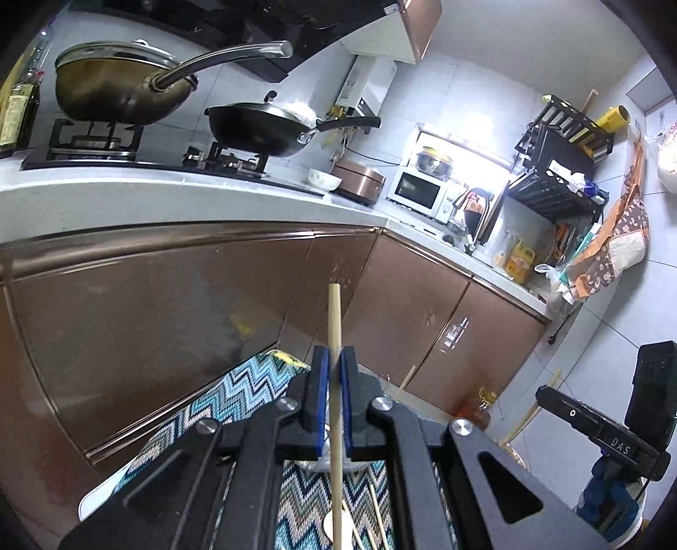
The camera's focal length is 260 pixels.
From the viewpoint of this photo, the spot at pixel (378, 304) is 120 cm away.
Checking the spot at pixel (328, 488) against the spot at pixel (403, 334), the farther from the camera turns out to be the spot at pixel (403, 334).
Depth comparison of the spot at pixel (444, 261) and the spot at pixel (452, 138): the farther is the spot at pixel (452, 138).
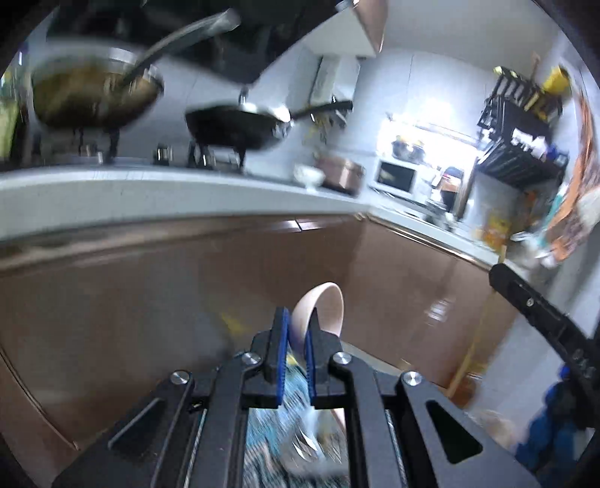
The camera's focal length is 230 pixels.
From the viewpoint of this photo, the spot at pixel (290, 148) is 127 cm away.
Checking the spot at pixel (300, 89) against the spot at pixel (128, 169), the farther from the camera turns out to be the spot at pixel (300, 89).
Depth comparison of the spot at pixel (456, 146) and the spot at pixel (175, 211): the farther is the spot at pixel (456, 146).
